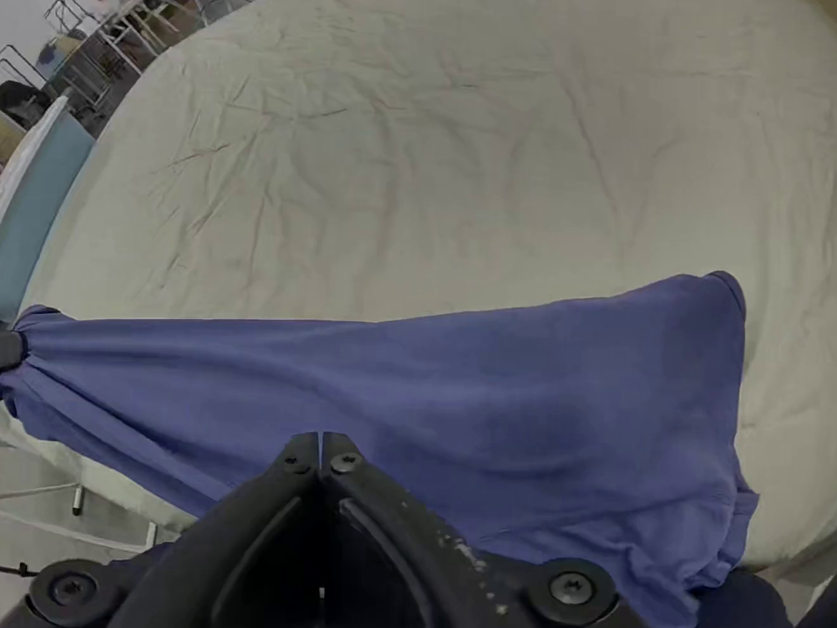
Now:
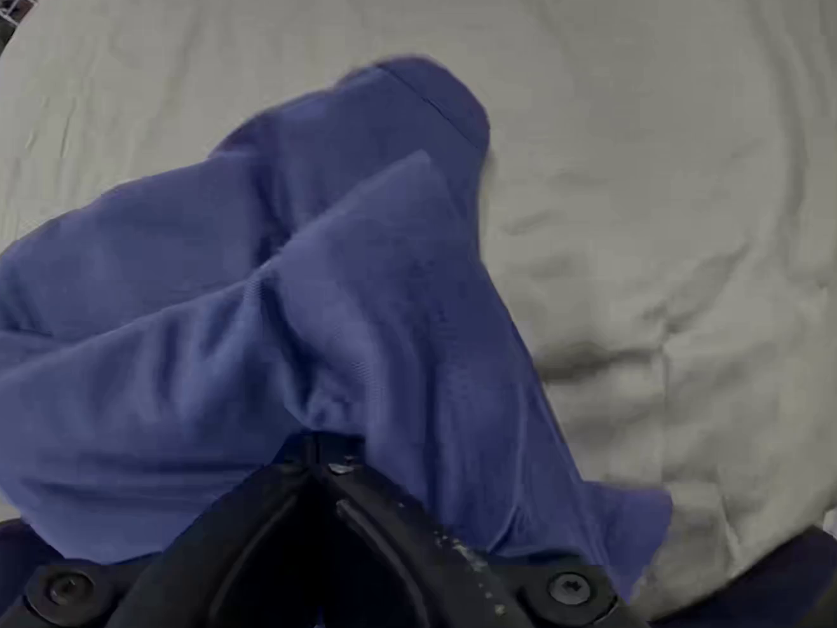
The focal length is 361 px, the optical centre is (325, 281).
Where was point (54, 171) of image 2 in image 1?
[253, 264]
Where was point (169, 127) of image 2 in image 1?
[384, 277]
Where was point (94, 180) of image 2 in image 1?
[308, 291]
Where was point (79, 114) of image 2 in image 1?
[279, 223]
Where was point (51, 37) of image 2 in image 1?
[211, 113]
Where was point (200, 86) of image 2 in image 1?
[409, 255]
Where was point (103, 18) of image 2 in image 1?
[285, 130]
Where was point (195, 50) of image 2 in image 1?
[400, 220]
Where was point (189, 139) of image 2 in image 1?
[403, 293]
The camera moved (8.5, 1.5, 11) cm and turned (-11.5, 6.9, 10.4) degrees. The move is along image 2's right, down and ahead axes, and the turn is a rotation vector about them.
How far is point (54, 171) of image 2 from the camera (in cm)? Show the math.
Same point in image 1: (253, 264)
Lens distortion: too large to triangulate
Depth by eye ≈ 21.1 cm
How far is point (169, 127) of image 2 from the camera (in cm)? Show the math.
Same point in image 1: (384, 277)
Lens distortion: too large to triangulate
Depth by eye ≈ 15.9 cm
